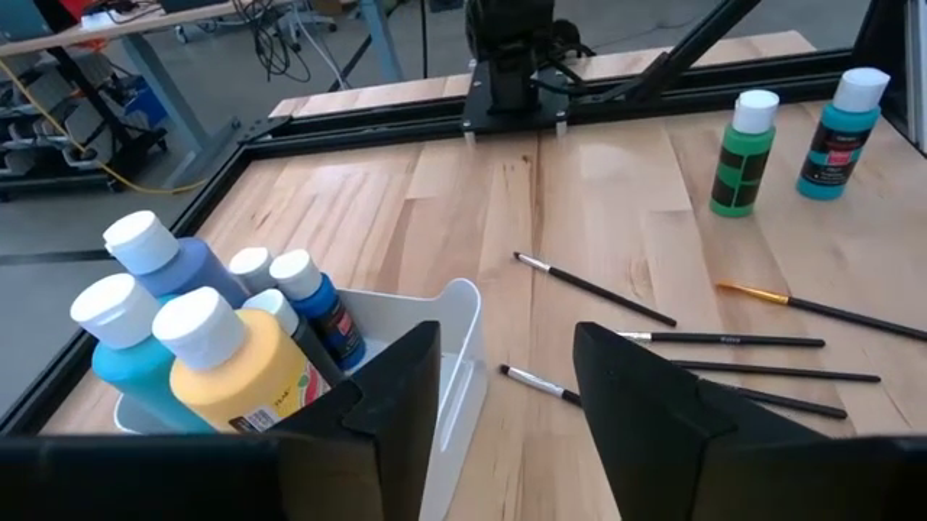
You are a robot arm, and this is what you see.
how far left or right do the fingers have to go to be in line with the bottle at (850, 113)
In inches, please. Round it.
right by 11 inches
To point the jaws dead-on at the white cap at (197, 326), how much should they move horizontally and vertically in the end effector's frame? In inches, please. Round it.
left by 4 inches, down by 1 inch
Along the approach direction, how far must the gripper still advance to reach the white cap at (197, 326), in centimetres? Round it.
6 centimetres
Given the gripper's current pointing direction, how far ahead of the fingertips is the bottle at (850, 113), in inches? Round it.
10 inches
